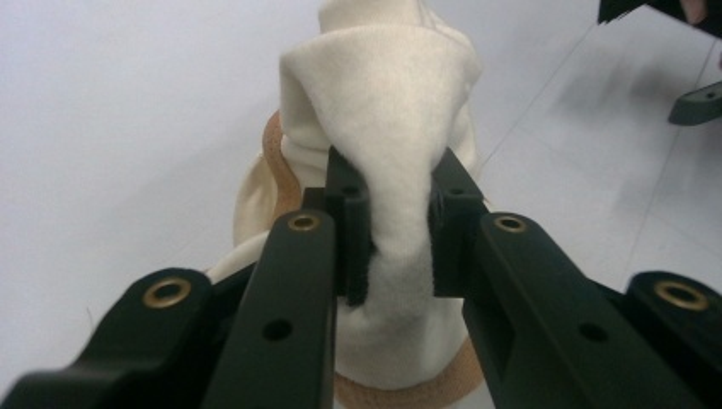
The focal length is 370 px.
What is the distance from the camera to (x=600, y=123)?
258 millimetres

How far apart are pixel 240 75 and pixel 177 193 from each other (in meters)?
0.09

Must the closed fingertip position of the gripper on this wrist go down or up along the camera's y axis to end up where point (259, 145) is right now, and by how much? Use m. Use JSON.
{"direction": "up", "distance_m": 0.027}

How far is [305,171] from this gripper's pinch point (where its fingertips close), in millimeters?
33

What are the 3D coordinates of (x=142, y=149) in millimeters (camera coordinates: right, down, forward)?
(-110, -28, 185)

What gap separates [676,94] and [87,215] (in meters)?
0.40

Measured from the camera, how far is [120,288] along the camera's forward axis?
0.492ft

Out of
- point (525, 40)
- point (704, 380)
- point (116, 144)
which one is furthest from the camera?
point (525, 40)

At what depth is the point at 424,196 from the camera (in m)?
0.09

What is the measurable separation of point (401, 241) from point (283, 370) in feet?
0.15

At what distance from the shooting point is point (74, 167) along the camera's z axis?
17.4 centimetres

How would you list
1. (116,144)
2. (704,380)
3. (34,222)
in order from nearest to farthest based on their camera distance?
1. (704,380)
2. (34,222)
3. (116,144)

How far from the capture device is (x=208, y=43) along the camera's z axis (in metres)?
0.23

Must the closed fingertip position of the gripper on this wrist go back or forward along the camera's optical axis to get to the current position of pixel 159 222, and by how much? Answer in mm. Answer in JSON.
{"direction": "forward", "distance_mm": 60}

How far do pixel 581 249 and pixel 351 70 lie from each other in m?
0.17

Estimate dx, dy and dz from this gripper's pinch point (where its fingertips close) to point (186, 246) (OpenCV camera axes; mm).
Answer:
(-82, 23, 56)

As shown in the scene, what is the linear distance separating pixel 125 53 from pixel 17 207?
0.348 feet

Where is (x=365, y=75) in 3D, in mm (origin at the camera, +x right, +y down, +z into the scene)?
(1, -33, 96)

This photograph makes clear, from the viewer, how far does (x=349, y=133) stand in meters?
0.10

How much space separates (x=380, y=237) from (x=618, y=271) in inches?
6.86

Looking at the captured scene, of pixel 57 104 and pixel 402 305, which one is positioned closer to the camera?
pixel 402 305

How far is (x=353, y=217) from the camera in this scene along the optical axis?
3.29 inches

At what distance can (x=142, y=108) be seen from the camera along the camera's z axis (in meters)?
0.20

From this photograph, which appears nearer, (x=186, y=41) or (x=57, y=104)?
(x=57, y=104)

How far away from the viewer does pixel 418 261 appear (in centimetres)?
8.5

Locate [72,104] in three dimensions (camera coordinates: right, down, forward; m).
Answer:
(-0.151, -0.052, 0.192)

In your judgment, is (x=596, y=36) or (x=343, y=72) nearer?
(x=343, y=72)
